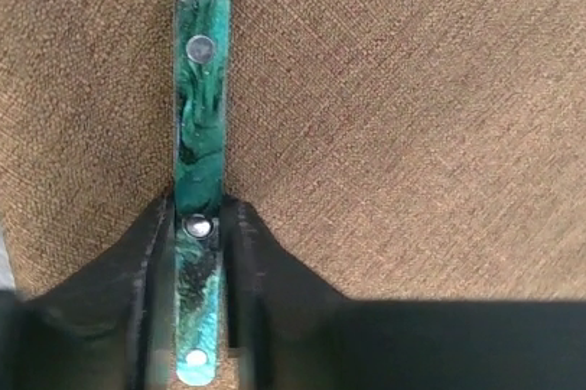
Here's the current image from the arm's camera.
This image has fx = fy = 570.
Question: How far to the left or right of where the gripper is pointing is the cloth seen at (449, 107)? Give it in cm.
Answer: right by 7.1 centimetres

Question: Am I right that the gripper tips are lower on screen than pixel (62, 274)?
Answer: no

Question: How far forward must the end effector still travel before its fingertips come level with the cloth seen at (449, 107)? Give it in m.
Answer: about 0.030 metres

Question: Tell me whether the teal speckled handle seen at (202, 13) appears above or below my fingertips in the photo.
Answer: above

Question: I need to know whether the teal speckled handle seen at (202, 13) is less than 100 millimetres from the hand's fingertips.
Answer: yes

